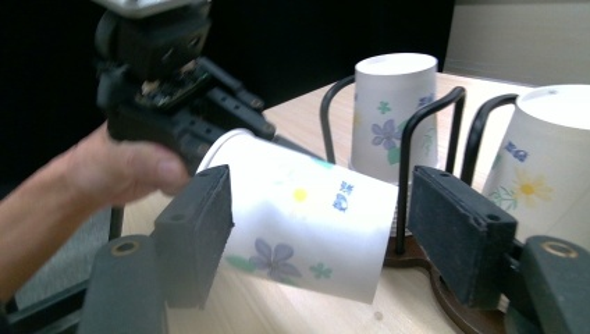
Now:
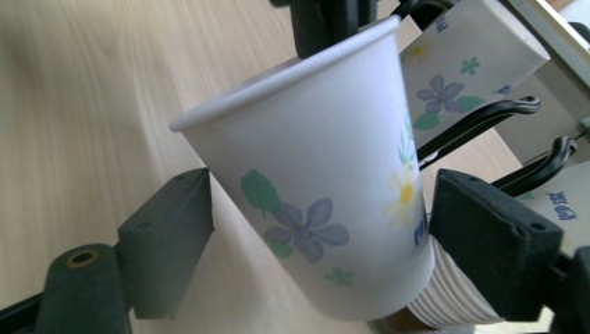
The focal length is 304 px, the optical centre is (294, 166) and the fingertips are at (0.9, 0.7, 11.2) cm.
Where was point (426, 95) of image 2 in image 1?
[378, 140]
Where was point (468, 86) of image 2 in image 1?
[395, 118]
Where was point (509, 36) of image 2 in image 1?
[385, 78]
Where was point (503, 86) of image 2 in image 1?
[419, 101]
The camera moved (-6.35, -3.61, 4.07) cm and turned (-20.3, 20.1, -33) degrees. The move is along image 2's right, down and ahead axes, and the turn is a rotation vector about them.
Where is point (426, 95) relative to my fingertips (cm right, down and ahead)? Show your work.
Same point in image 1: (378, 140)
Lens distortion: small
Corrected for the turn = (378, 140) rotated by (20.3, -20.1, 33) degrees = (308, 55)
Disparity in x = 308 − 426 = -118 px
Pixels from centre = 308 − 294 = 14 px
Depth = (focal length × move right − pixels from centre × move ahead) / disparity = (304 × (-6.35) − 14 × 4.07) / (-118) = (-1930.4 − 56.98) / (-118) = -1987.38 / (-118) = 16.8 cm
Right of the camera = (x − centre x) × depth / focal length = (426 − 294) × 16.8 / 304 = 7.3 cm
Down from the camera = (y − centre y) × depth / focal length = (95 − 166) × 16.8 / 304 = -3.9 cm
Offset = (right, down, depth) − fingertips = (7.3, -3.9, 16.8) − (0.9, 0.7, 11.2) = (6.4, -4.6, 5.6) cm
Would closing now pinch that exact spot? no
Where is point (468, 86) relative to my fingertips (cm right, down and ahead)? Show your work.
Same point in image 1: (395, 118)
Lens distortion: small
Corrected for the turn = (395, 118) rotated by (20.3, -20.1, 33) degrees = (335, 46)
Disparity in x = 335 − 468 = -133 px
Pixels from centre = 335 − 294 = 41 px
Depth = (focal length × move right − pixels from centre × move ahead) / disparity = (304 × (-6.35) − 41 × 4.07) / (-133) = (-1930.4 − 166.87) / (-133) = -2097.27 / (-133) = 15.8 cm
Right of the camera = (x − centre x) × depth / focal length = (468 − 294) × 15.8 / 304 = 9.0 cm
Down from the camera = (y − centre y) × depth / focal length = (86 − 166) × 15.8 / 304 = -4.2 cm
Offset = (right, down, depth) − fingertips = (9.0, -4.2, 15.8) − (0.9, 0.7, 11.2) = (8.1, -4.9, 4.6) cm
Would closing now pinch that exact spot? no
